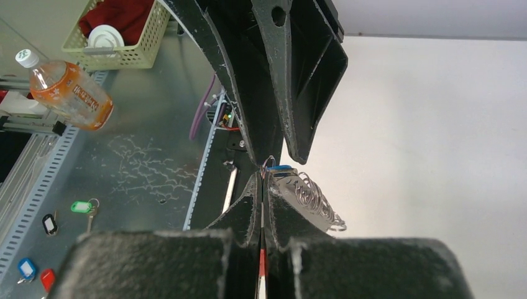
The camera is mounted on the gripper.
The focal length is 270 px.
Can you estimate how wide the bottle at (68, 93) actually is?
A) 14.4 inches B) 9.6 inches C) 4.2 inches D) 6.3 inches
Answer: C
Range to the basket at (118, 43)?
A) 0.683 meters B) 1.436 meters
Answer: A
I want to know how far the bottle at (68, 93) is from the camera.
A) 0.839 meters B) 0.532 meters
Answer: B
